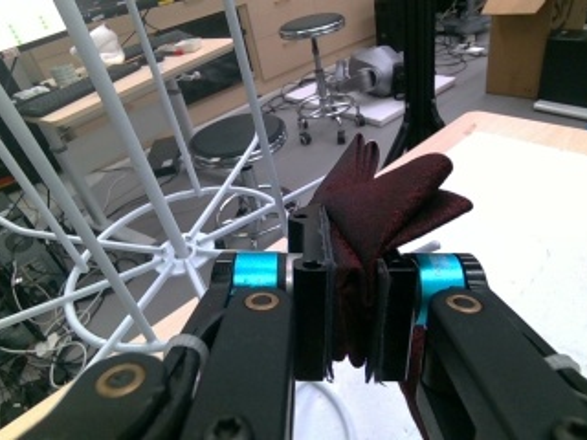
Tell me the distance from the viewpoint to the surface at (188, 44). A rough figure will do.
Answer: roughly 1.5m
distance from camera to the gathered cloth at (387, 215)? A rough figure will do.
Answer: roughly 0.1m
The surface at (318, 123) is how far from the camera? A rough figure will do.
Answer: roughly 2.3m
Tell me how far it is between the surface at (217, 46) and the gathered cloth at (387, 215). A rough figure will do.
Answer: roughly 1.6m
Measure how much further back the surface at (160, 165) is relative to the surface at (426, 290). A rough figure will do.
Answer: roughly 2.1m
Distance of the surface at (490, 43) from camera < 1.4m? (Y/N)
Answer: N
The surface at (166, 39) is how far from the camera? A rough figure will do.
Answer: roughly 1.7m
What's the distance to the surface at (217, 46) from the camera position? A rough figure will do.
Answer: roughly 1.5m
